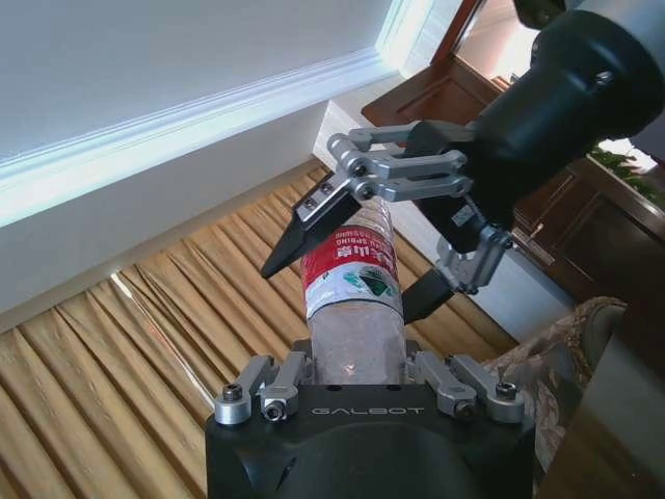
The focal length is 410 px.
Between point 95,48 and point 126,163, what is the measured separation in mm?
440

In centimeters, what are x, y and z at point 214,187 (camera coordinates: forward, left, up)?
(224.9, 65.8, 37.1)

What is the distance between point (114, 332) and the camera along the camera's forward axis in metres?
2.097

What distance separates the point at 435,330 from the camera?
271.3cm

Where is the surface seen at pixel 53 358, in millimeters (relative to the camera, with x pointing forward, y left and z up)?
(1957, 1353, -497)

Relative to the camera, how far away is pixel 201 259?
2.519 meters

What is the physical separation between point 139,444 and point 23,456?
17.59 inches

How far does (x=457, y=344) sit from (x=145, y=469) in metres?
1.905

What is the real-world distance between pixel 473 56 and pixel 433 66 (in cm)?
57.5

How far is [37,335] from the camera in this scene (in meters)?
1.991

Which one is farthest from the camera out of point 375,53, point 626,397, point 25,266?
point 375,53

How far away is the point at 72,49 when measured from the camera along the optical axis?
4.592 ft

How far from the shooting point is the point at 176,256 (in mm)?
2482

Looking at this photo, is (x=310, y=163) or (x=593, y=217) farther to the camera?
(x=310, y=163)

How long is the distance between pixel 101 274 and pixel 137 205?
577 millimetres

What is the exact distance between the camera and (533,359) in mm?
1125

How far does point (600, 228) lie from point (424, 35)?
62.13 inches

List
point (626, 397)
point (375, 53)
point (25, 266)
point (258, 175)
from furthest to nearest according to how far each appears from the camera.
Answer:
point (375, 53), point (258, 175), point (25, 266), point (626, 397)

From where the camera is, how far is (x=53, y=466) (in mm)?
1731

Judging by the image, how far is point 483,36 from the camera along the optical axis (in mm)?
2793

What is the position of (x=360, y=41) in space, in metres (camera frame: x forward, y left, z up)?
(2.641, -0.168, 1.388)

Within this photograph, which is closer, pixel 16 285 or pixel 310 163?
pixel 16 285

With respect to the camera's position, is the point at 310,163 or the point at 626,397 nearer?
the point at 626,397
